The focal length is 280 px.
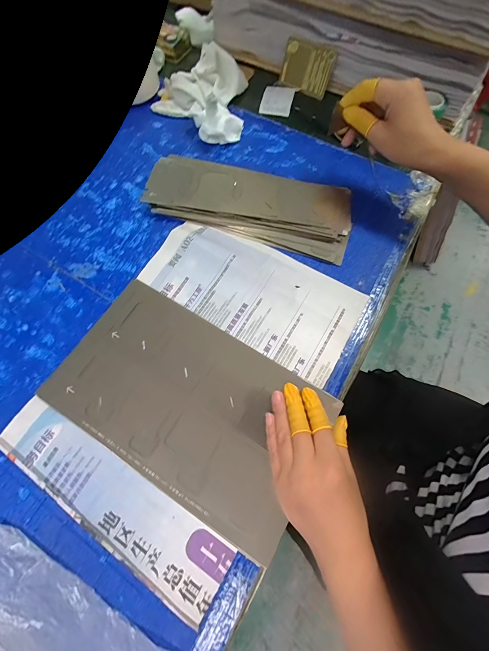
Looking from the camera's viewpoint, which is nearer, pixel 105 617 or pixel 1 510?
pixel 105 617

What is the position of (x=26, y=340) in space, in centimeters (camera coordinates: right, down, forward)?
(-27.0, 1.9, 34.0)

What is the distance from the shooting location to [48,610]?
9.67 inches

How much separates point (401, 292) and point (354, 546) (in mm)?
1138

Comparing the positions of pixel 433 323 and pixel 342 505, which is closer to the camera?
pixel 342 505

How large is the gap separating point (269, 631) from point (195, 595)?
0.897 m

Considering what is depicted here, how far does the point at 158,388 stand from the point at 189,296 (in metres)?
0.119

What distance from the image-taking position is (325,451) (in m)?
0.258

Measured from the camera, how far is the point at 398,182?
407 mm

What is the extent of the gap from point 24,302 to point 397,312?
120.6 cm

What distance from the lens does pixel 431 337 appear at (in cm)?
110.4

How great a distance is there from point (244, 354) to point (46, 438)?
0.233 metres

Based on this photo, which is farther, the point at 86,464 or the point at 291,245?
the point at 291,245

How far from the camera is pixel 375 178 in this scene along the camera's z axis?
0.413 meters

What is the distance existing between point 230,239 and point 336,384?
0.232m

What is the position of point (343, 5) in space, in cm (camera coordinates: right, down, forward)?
(13.9, -45.0, 38.7)

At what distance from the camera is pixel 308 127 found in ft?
1.493

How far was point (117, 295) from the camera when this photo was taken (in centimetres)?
36.0

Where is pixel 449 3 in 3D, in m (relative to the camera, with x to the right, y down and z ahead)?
(0.248, -0.389, 0.332)

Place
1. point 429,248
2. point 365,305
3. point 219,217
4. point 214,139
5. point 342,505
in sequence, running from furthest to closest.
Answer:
point 429,248, point 214,139, point 219,217, point 365,305, point 342,505

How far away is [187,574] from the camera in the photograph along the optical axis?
255mm

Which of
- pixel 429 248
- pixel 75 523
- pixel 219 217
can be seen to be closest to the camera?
pixel 75 523

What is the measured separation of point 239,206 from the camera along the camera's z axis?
1.261 ft
